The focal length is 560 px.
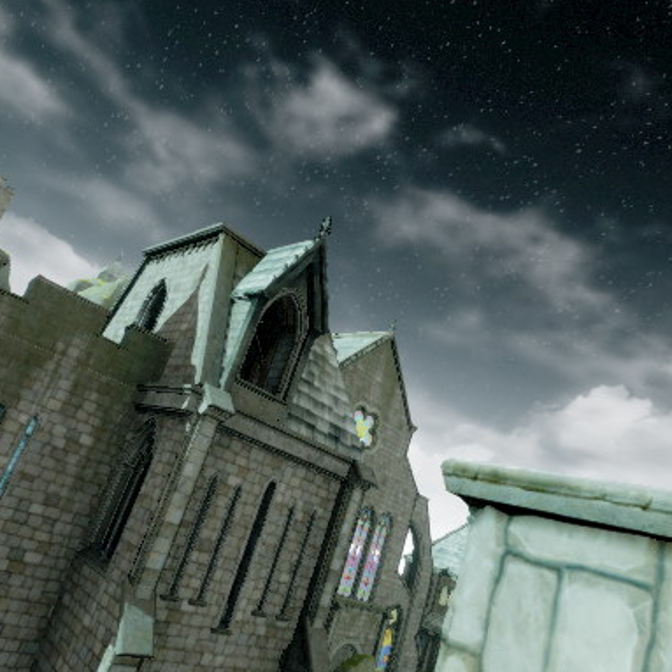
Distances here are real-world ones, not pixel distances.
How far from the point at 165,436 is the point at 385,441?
29821mm

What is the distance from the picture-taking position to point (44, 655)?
15.6 metres

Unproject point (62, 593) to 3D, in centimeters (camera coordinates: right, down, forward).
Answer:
(-817, 774, 1655)

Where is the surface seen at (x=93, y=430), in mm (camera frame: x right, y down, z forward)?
(-7625, 3030, 17645)

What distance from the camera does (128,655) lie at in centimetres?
1340

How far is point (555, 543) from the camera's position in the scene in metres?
1.20

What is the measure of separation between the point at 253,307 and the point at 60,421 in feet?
22.2

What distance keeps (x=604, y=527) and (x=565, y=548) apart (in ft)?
0.32

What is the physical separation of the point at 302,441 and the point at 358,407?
2433 cm

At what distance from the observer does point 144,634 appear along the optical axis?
1395 cm

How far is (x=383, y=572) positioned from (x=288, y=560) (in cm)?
2830

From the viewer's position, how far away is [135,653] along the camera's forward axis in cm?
1348

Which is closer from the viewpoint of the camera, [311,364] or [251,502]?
[251,502]

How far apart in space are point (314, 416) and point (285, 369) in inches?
85.2

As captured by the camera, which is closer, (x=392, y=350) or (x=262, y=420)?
(x=262, y=420)

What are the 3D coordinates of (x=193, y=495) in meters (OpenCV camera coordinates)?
(-4.12, 4.67, 16.16)

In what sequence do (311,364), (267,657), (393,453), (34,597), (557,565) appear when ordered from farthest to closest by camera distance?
(393,453) > (311,364) > (267,657) > (34,597) > (557,565)

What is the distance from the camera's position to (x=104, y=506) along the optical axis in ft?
56.9

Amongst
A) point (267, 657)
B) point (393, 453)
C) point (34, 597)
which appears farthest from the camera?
point (393, 453)

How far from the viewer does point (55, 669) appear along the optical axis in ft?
48.9

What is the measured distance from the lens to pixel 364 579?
45.5m

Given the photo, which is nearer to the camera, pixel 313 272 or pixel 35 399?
pixel 35 399

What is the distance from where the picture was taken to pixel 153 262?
23916 millimetres
